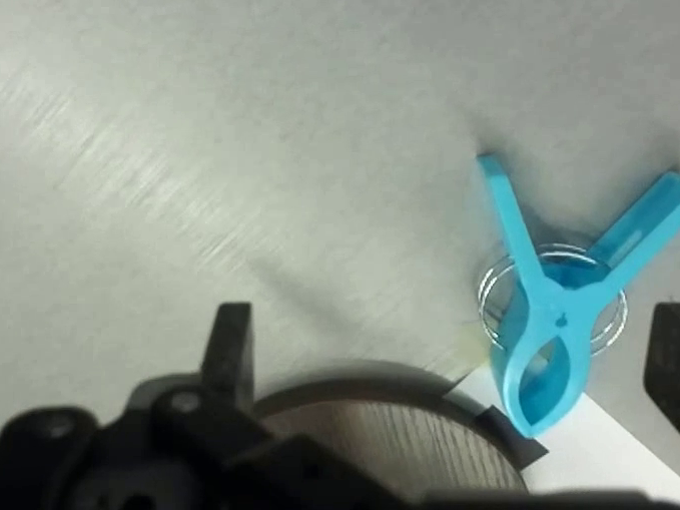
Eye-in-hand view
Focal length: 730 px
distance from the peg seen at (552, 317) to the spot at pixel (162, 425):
20.6 centimetres.
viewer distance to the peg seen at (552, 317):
28.5 centimetres.
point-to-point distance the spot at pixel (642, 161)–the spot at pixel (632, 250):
3.4 centimetres.
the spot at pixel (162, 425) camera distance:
11.0 centimetres.
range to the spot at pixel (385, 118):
26.8 centimetres.
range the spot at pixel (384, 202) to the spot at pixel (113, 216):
10.6 centimetres.
